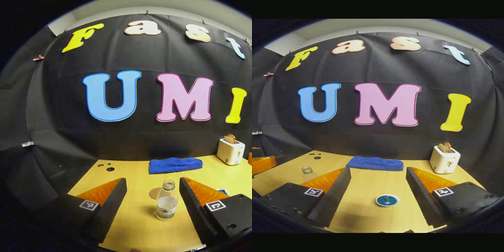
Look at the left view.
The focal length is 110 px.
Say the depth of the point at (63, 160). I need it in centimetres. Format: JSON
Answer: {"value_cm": 72.6}
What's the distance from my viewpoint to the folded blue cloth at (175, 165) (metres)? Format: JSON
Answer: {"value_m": 0.629}
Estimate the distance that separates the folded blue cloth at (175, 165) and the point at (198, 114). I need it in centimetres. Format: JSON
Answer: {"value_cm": 39.4}
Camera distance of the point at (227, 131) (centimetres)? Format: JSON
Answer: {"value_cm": 58.2}
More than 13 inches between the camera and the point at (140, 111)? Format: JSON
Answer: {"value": true}
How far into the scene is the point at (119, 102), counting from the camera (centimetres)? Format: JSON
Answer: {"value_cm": 62.1}
